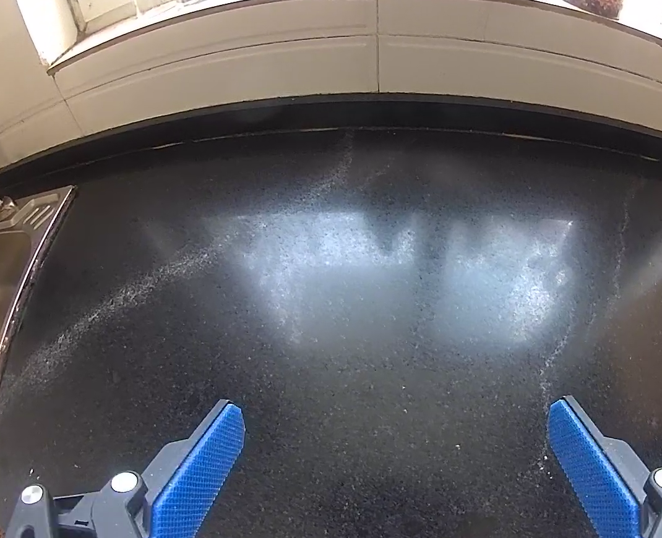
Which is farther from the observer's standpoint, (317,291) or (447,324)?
(317,291)

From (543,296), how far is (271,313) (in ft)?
0.743

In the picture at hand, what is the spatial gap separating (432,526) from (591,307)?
0.732 ft

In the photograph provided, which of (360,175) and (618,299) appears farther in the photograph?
(360,175)

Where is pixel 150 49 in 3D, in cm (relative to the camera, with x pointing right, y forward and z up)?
(-22.7, 36.5, 26.2)

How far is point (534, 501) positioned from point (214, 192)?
16.16 inches

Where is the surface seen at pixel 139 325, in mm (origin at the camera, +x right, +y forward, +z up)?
(-178, 317, -48)

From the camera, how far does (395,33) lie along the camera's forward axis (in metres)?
0.340

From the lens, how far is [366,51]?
36.3 cm

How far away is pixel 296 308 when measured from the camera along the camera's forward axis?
0.305 m

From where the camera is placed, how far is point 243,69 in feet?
1.286

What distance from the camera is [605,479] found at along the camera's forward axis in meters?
0.061

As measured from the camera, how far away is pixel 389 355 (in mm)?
273

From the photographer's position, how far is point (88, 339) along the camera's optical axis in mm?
317

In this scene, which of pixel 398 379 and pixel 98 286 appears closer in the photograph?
pixel 398 379

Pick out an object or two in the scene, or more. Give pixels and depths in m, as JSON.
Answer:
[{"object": "black speckled countertop", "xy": [390, 326], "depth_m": 0.286}]

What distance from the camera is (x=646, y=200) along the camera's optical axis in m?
0.329

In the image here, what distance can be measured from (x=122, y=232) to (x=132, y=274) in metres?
0.072
